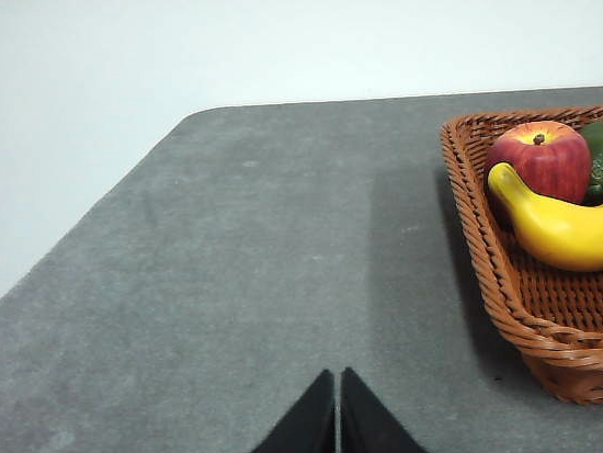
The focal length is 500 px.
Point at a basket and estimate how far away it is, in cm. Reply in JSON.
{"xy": [569, 351], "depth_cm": 20.1}
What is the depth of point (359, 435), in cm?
9.0
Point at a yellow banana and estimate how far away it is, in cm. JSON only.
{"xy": [569, 236], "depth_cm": 28.4}
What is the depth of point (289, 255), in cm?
38.1
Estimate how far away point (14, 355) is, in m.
0.309
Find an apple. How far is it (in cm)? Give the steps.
Pixel: (547, 153)
Opposite edges: (494, 143), (590, 169)
Span in pixels = √((590 - 494)² + (169 - 143)²) = 99 px
Real span ≈ 6.4 cm
Depth = focal length · real span / span in pixels = 500 · 6.4 / 99 = 32.3 cm
